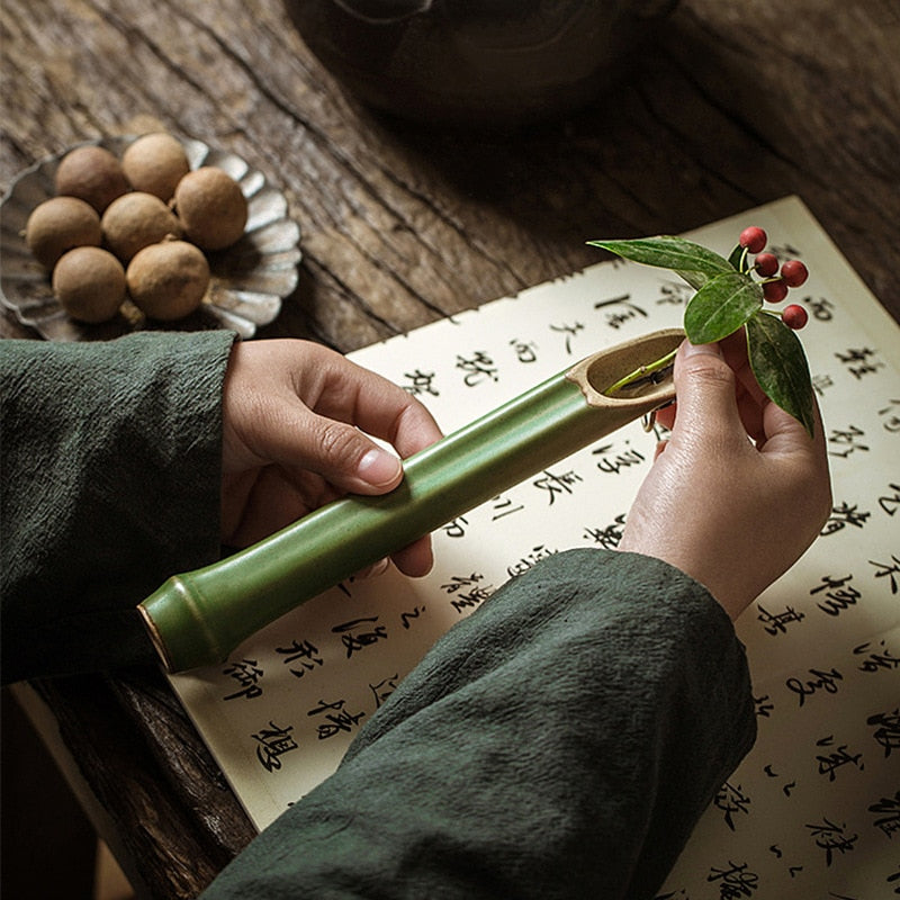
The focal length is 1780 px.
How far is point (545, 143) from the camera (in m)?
0.701
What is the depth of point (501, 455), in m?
0.536
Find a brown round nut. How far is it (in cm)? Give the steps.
Position in the image: (168, 279)
Endpoints: (131, 296), (206, 261)
Apparent size = √((206 − 131)² + (296 − 261)²) = 83 px
Real size ≈ 2.9 cm
Distance = focal length × real size ÷ apparent size = 1780 × 2.9 ÷ 83 = 62.2 cm
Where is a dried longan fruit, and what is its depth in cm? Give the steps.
Position in the image: (210, 207)
Endpoints: (196, 169), (225, 246)
Apparent size = √((225 − 196)² + (246 − 169)²) = 82 px
Real size ≈ 3.0 cm
Distance = focal length × real size ÷ apparent size = 1780 × 3.0 ÷ 82 = 65.1 cm
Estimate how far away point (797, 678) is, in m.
0.556
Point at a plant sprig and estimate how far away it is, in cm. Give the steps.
Position in the image: (736, 311)
Endpoints: (635, 239), (812, 403)
Apparent size = √((812 − 635)² + (403 − 239)²) = 241 px
Real size ≈ 7.2 cm
Distance = focal length × real size ÷ apparent size = 1780 × 7.2 ÷ 241 = 53.2 cm
